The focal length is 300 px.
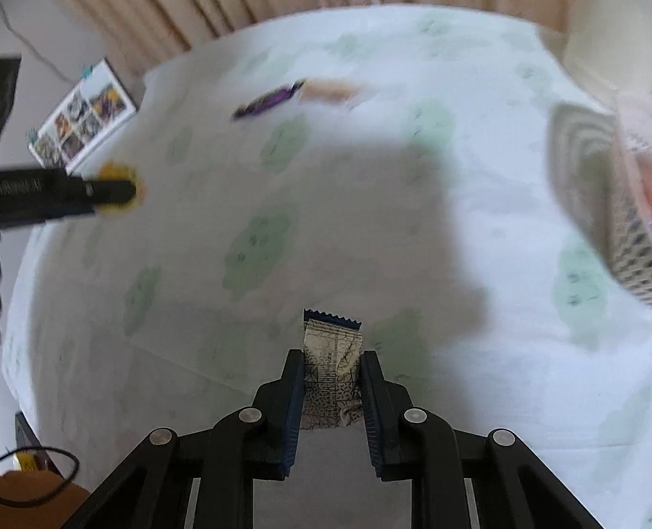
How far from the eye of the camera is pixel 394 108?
225 millimetres

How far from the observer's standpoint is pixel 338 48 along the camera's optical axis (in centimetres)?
29.7

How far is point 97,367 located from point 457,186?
0.346 metres

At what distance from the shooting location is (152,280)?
22.5 cm

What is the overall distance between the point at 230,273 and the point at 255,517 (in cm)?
16.8

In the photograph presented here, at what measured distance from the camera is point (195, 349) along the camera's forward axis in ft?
0.614

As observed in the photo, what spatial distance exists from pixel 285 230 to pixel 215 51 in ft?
1.325

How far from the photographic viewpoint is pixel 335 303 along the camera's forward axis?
173mm

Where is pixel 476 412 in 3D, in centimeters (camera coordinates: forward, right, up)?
(12.6, 7.8, -7.7)

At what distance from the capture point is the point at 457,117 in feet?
0.672

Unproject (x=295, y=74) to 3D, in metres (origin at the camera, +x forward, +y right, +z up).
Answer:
(0.292, -0.036, 0.221)

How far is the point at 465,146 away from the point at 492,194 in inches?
1.85

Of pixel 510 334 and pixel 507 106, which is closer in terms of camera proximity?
pixel 510 334

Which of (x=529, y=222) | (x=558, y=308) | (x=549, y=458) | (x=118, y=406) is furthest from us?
(x=118, y=406)

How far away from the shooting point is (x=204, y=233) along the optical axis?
22.7 centimetres

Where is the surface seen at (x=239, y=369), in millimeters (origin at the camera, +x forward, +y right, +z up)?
(173, -55, -66)

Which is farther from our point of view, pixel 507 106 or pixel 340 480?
pixel 507 106

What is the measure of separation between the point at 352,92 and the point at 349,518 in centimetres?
32.7

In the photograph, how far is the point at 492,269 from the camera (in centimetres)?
15.3

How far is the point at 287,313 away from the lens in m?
0.179

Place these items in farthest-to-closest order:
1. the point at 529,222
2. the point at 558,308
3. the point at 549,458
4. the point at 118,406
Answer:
the point at 118,406 → the point at 529,222 → the point at 558,308 → the point at 549,458

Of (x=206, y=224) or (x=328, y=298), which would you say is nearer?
(x=328, y=298)

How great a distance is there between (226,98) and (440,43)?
0.872 feet
